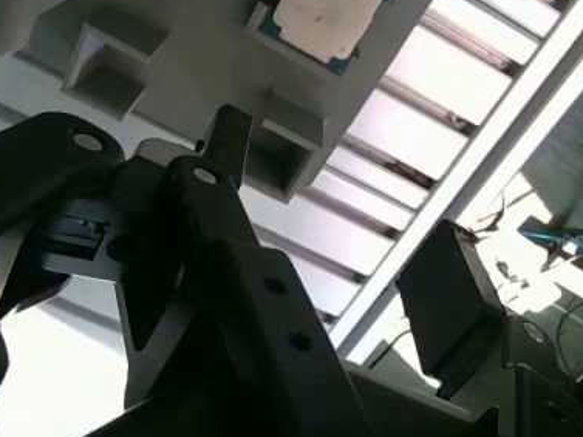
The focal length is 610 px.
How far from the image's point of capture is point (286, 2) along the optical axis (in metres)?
0.29

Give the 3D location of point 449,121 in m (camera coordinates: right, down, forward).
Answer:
(0.089, -0.055, 0.342)

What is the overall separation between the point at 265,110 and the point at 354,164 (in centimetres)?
6.2

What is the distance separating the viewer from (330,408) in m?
0.07

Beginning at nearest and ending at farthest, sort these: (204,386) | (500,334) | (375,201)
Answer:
(204,386)
(500,334)
(375,201)

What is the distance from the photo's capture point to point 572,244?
126.6 cm

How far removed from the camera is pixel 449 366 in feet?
0.41

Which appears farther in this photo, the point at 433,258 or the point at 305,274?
the point at 305,274

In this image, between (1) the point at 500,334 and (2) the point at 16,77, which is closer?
(1) the point at 500,334

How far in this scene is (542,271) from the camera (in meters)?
1.32

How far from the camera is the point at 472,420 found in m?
0.09

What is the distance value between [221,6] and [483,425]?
0.865ft

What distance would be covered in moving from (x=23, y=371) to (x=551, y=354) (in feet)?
1.41

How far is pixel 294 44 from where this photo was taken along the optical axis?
0.30 metres

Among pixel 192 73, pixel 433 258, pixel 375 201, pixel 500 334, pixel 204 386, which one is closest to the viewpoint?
pixel 204 386

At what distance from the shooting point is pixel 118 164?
107 millimetres

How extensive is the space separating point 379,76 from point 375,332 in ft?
0.60

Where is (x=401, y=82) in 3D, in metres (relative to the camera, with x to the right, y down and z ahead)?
(0.059, -0.073, 0.330)

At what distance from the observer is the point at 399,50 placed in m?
0.32

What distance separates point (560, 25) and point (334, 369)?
0.29 m

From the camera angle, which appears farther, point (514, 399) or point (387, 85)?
point (387, 85)

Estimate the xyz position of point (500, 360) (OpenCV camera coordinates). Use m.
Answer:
(0.037, 0.025, 0.109)

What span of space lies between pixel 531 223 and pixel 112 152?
51.82 inches
